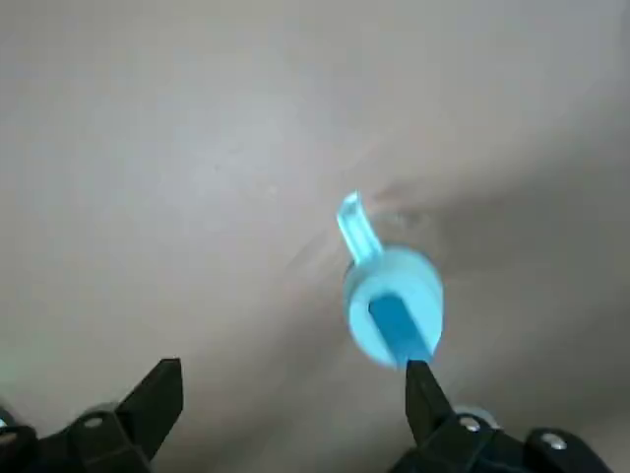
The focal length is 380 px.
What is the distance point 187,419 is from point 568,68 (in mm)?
579

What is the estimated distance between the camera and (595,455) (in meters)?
0.085

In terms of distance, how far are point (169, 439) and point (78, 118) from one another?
1.361 ft

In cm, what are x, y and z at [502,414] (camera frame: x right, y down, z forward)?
(21.1, 19.6, 43.0)

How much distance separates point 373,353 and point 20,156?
47.2 cm

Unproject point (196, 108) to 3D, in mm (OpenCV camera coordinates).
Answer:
(-130, -144, 411)

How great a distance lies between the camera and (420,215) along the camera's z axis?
400mm

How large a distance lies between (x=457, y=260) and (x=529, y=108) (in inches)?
6.44

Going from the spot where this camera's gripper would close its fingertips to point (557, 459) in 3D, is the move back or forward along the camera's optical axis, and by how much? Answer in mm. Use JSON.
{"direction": "back", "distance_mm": 73}

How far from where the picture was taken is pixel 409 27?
1.205 feet

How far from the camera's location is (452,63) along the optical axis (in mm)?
368

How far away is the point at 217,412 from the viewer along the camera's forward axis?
0.483 meters

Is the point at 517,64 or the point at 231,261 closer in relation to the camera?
the point at 517,64

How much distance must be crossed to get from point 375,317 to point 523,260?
231 millimetres

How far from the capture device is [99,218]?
0.453 meters

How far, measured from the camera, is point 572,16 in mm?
347

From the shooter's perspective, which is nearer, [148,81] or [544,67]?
[544,67]

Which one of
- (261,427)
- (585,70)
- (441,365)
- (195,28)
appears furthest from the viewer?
(261,427)

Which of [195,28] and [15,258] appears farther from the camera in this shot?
[15,258]

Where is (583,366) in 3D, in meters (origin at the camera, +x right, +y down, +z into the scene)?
(0.287, 0.134, 0.407)

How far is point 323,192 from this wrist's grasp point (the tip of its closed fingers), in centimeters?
27.5

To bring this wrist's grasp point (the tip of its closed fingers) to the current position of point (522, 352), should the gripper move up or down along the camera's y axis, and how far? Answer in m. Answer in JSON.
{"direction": "down", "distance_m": 0.070}

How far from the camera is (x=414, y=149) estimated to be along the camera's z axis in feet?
1.275

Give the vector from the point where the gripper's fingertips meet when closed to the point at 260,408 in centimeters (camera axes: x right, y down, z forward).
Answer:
(-6.2, 15.6, 31.7)

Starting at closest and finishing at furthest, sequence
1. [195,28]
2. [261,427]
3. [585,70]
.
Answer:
[585,70], [195,28], [261,427]

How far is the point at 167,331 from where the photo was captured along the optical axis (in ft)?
1.542
